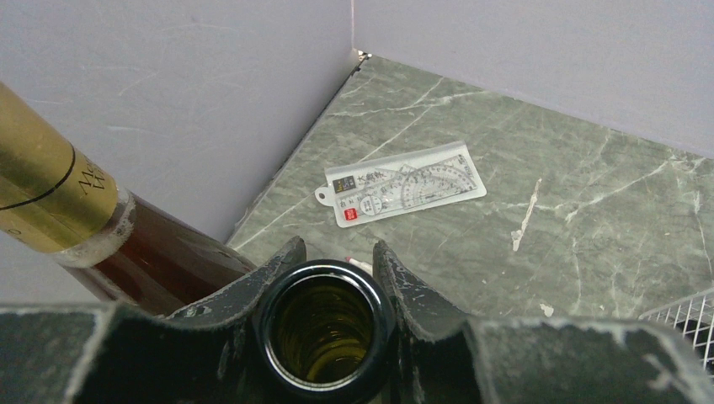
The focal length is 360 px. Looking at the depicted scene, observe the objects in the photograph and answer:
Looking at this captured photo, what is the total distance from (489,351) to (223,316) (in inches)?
2.26

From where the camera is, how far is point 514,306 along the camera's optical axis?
35.2 centimetres

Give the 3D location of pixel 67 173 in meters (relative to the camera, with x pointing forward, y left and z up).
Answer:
(0.099, 0.079, 0.008)

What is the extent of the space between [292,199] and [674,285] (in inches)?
15.99

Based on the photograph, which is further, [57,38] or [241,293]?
[57,38]

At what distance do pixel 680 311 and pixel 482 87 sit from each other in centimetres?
34.4

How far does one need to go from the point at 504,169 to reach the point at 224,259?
360 mm

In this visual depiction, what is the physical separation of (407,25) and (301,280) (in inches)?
19.68

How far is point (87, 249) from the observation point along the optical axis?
0.112 m

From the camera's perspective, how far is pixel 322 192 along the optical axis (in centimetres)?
42.4

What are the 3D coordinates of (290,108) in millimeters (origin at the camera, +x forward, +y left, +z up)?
(464, 84, 123)

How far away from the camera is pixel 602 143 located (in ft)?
1.480

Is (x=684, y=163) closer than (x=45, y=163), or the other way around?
(x=45, y=163)

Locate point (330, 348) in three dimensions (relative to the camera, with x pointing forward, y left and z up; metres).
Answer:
(0.113, 0.008, -0.045)

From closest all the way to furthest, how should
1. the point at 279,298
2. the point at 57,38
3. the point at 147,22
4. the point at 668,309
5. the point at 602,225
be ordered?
the point at 279,298 < the point at 57,38 < the point at 147,22 < the point at 668,309 < the point at 602,225

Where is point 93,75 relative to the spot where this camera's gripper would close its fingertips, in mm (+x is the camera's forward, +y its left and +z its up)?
(77, 159, 99)

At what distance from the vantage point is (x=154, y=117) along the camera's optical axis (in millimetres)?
280

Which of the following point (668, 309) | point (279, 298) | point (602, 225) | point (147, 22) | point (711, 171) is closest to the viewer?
point (279, 298)

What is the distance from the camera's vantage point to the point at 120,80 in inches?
9.59

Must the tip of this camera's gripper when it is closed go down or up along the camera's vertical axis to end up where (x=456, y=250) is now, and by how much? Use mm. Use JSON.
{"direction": "down", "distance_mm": 31}

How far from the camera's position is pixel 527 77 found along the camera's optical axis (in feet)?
1.553

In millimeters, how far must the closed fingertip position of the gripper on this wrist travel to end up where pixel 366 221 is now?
253

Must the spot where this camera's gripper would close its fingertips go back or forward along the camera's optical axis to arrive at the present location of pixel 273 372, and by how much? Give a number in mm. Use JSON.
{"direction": "back", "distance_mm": 75}

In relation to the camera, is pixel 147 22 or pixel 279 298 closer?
pixel 279 298

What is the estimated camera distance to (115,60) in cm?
23.6

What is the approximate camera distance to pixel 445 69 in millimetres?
522

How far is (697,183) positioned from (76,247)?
0.571m
